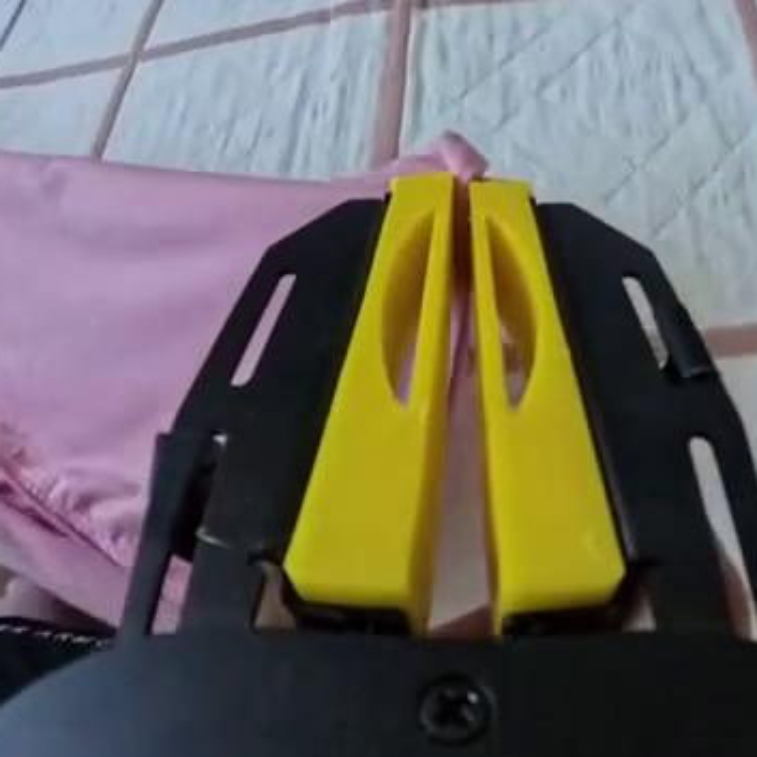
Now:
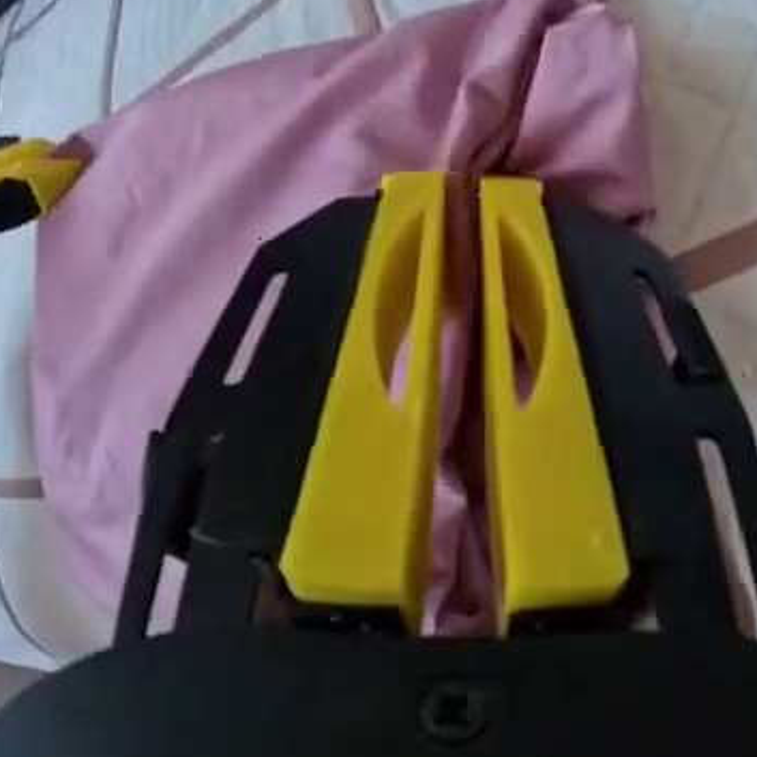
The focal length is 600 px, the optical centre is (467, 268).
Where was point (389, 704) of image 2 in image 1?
on the gripper
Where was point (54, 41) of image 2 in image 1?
out of view
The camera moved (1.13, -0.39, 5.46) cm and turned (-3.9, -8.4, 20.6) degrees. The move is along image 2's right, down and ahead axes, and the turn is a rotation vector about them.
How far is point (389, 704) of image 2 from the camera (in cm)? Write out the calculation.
In image 1: it moves with the camera, so can't triangulate
Estimated depth ≈ 4.5 cm
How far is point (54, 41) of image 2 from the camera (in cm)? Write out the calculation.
In image 1: out of view, so can't triangulate
Estimated depth ≈ 39.8 cm
